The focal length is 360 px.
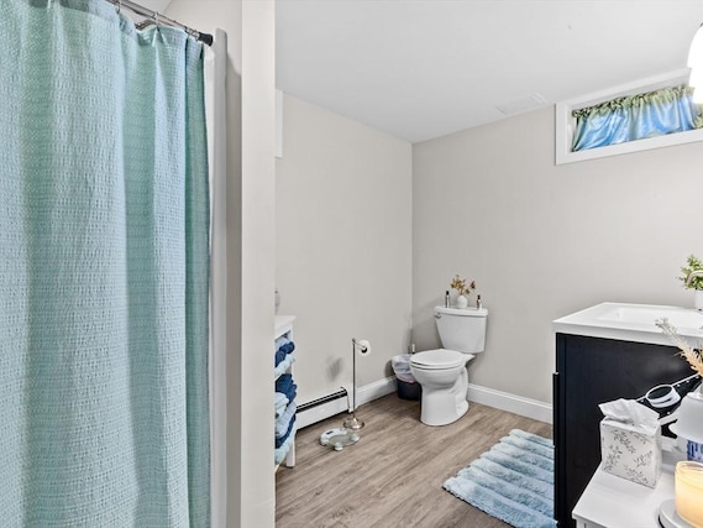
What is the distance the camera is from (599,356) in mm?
1492

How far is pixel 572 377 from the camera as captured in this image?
1.56 metres

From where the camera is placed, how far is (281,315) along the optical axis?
91.3 inches

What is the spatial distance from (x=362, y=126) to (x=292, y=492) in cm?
274

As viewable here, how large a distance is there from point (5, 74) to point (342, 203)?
235 centimetres

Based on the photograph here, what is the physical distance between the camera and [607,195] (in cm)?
249

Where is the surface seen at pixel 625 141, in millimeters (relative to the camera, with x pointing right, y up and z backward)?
(1901, 847, -2470)

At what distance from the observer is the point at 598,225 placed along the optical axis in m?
2.52

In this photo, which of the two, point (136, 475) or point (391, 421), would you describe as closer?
point (136, 475)

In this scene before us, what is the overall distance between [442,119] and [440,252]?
1172 millimetres

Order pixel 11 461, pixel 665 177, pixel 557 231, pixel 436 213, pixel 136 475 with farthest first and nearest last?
pixel 436 213, pixel 557 231, pixel 665 177, pixel 136 475, pixel 11 461

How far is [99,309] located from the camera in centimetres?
80

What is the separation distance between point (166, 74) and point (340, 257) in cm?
212

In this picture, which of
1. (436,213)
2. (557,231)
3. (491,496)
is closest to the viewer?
(491,496)

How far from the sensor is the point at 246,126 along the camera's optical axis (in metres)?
1.05

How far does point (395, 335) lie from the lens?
345cm

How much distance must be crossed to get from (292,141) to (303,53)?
2.13 ft

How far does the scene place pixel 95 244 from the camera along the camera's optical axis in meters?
0.80

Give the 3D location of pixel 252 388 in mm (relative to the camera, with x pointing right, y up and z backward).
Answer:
(-291, -368, -1067)

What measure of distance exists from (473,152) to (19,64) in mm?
3028

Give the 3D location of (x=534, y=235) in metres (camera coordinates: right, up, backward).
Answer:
(1.44, 0.22, -2.82)

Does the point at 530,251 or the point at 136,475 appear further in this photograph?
the point at 530,251
